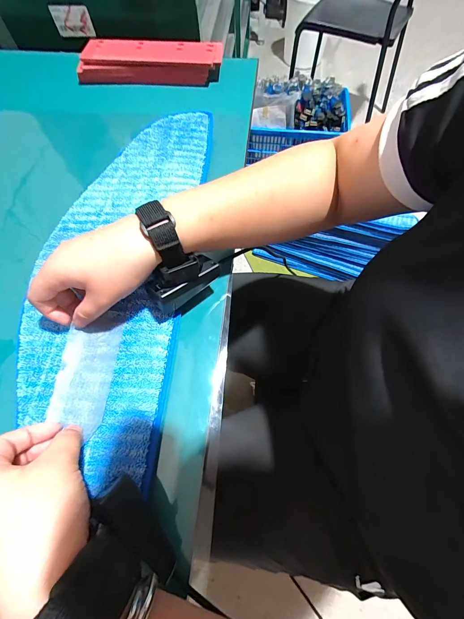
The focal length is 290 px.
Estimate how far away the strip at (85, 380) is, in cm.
26.6
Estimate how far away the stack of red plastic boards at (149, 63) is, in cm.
50.0
